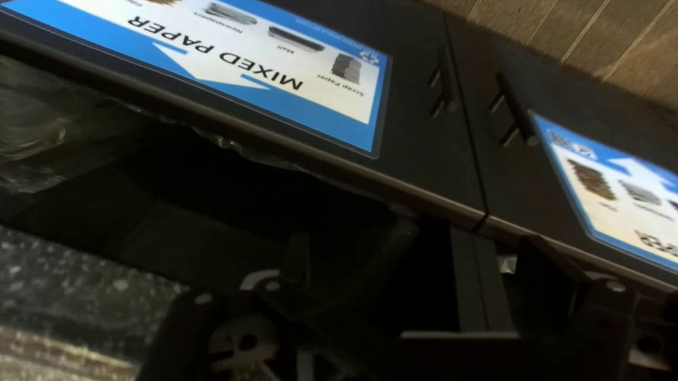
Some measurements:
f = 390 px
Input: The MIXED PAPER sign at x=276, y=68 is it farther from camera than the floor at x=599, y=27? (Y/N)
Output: N
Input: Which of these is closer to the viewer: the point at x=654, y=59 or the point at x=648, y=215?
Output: the point at x=648, y=215
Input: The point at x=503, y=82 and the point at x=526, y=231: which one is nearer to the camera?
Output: the point at x=526, y=231
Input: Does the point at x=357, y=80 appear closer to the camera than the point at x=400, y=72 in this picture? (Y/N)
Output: Y
